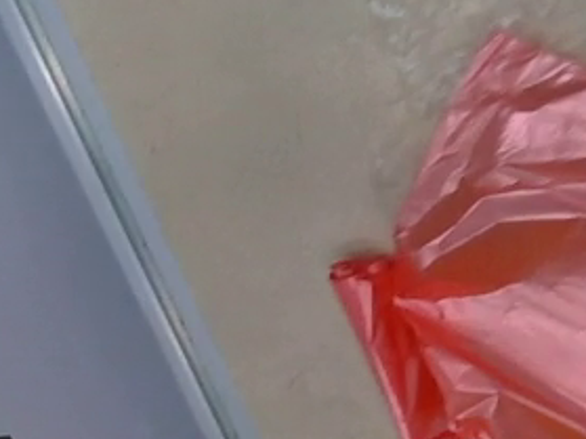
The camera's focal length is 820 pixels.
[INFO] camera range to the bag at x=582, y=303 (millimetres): 253
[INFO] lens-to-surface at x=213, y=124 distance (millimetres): 289
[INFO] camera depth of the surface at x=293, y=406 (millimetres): 322
